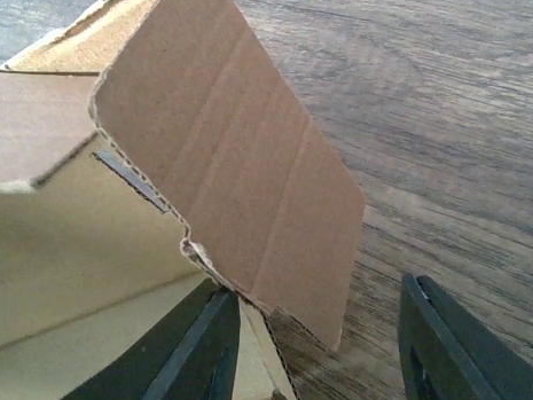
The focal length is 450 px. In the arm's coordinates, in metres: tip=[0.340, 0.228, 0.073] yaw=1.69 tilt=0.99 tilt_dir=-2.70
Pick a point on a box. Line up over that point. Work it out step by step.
Box: at (146, 132)
Where the gripper would land: (399, 326)
Gap right in the image ~ -0.011 m
Gap up in the image ~ 0.021 m
Image right, in the arm's axes = (cos(yaw), sin(yaw)) = (cos(1.69), sin(1.69)) = (-0.119, 0.993)
Image up, in the arm's axes = (-sin(yaw), cos(yaw)) = (-0.993, -0.119)
Move = gap right * image right + gap up * image up = -0.011 * (-0.119, 0.993) + 0.021 * (-0.993, -0.119) = (-0.020, -0.013) m
Target = tip + move = (0.340, 0.228) + (-0.020, -0.013) = (0.320, 0.215) m
Distance to move = sqrt((-0.020)**2 + (-0.013)**2) = 0.024 m
Lined up before the move (within 0.02 m)? 0.024 >= 0.02, so no
